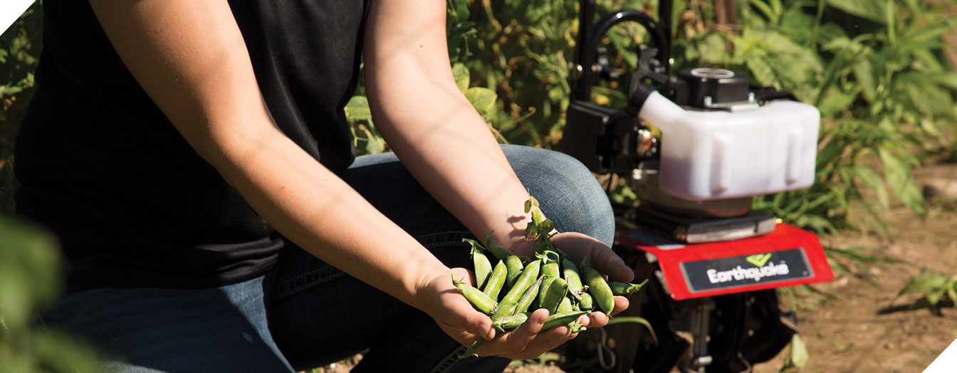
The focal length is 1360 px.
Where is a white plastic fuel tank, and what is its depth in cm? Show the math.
Position in the image: (734, 149)
Opposite edges: (661, 147), (817, 149)
Span in the image = sqrt((817 - 661)^2 + (149 - 147)^2) = 156 px
Actual span ≈ 19.9 cm
Depth = focal length * actual span / span in the image = 1360 * 19.9 / 156 = 173.5 cm
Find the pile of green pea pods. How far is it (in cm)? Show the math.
Position in the image: (535, 283)
Opposite edges: (453, 279), (639, 289)
Span in the image = sqrt((639 - 453)^2 + (289 - 279)^2) = 186 px
Actual span ≈ 18.1 cm
Depth = focal length * actual span / span in the image = 1360 * 18.1 / 186 = 132.3 cm
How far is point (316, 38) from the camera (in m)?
1.43
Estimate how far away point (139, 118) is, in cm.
135.9
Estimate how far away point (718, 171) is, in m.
1.73
